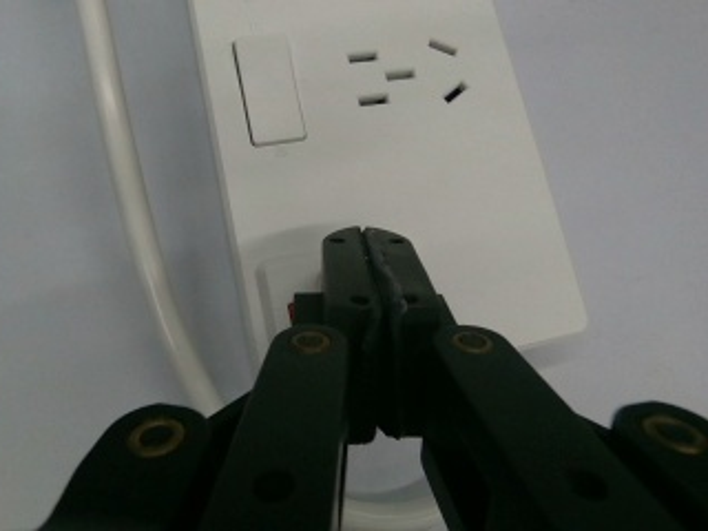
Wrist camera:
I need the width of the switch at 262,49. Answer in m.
0.013 m
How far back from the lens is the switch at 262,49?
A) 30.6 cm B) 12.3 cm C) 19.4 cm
B
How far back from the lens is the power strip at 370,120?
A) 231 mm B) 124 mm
B
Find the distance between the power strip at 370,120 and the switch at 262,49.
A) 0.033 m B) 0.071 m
A
